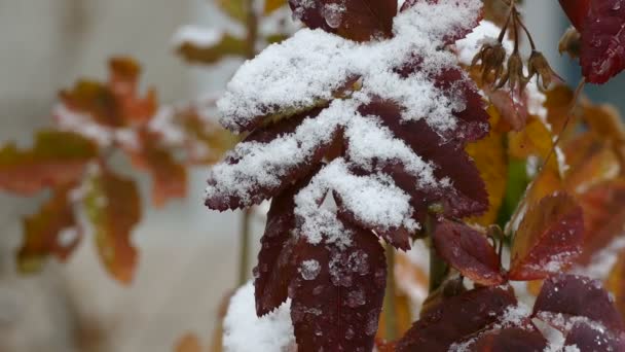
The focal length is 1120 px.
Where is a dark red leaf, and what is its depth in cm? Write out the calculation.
Pixel: (277, 252)
Opposite edges: (264, 314), (289, 186)
Apparent size = sqrt((289 - 264)**2 + (314 - 186)**2) = 130 px
True size ~ 3.1 cm
Distance from the camera = focal length * true size / apparent size = 1120 * 3.1 / 130 = 26.7 cm
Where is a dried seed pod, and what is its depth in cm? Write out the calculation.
Pixel: (490, 61)
Opposite edges: (487, 81), (493, 42)
Apparent size = sqrt((493 - 487)**2 + (81 - 42)**2) = 39 px
True size ~ 1.0 cm
Distance from the camera = focal length * true size / apparent size = 1120 * 1.0 / 39 = 28.7 cm
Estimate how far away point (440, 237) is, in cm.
29.4
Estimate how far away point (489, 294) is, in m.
0.290
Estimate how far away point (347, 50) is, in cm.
27.7
